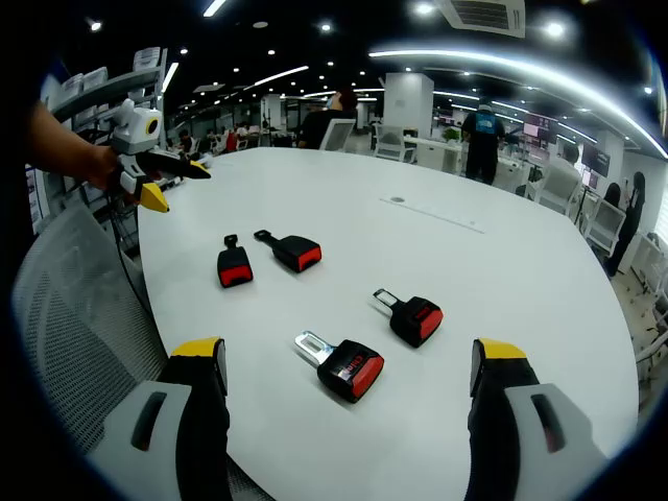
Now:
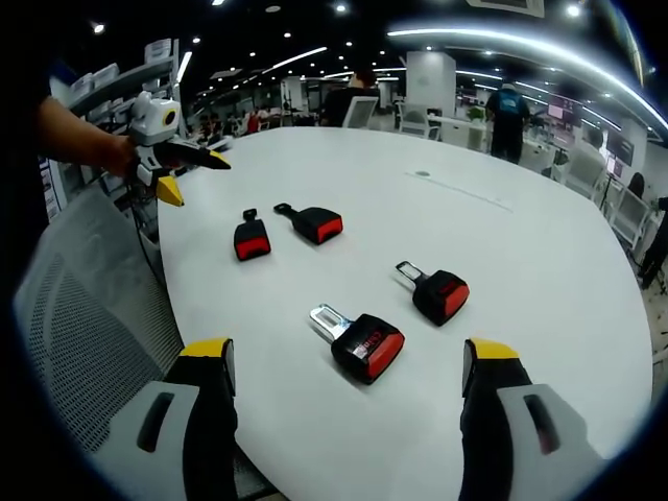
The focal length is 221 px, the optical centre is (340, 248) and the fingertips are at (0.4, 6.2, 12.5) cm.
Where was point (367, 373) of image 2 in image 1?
[352, 393]
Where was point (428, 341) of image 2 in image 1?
[405, 363]
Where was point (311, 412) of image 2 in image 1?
[301, 430]
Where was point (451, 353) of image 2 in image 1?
[428, 373]
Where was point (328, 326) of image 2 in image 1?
[312, 351]
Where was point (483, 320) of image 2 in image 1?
[457, 341]
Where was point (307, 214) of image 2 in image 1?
[287, 243]
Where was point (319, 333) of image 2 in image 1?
[305, 358]
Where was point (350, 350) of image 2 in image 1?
[335, 373]
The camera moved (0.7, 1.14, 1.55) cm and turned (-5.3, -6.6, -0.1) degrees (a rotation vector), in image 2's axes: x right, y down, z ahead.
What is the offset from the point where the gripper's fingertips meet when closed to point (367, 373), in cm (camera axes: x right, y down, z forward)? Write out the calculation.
In image 1: (352, 393)
Lens distortion: too large to triangulate
Depth by eye ≈ 14.5 cm
Right of the camera ≈ 2.1 cm
Down from the camera ≈ 9.3 cm
From the fingertips = (right, down, depth) - fingertips = (2.1, 9.3, 14.5) - (0.4, 6.2, 12.5) = (1.7, 3.1, 2.0) cm
Would the fingertips close on that exact spot? no
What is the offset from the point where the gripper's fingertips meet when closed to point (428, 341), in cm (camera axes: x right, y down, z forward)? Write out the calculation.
In image 1: (405, 363)
Lens distortion: too large to triangulate
Depth by eye ≈ 18.0 cm
Right of the camera ≈ 8.2 cm
Down from the camera ≈ 8.7 cm
From the fingertips = (right, down, depth) - fingertips = (8.2, 8.7, 18.0) - (0.4, 6.2, 12.5) = (7.8, 2.5, 5.5) cm
Would the fingertips close on that exact spot? no
